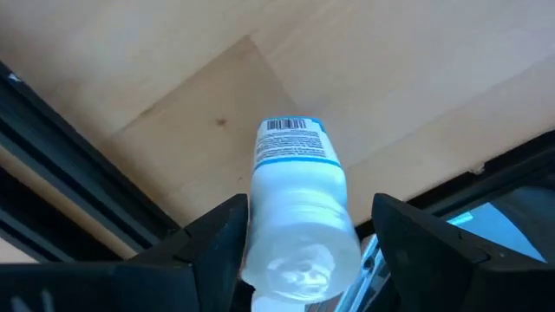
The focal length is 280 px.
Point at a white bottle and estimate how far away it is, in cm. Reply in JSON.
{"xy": [301, 268], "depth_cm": 9.0}
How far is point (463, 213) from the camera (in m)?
0.186
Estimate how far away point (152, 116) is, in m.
0.156
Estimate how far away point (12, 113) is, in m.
0.136
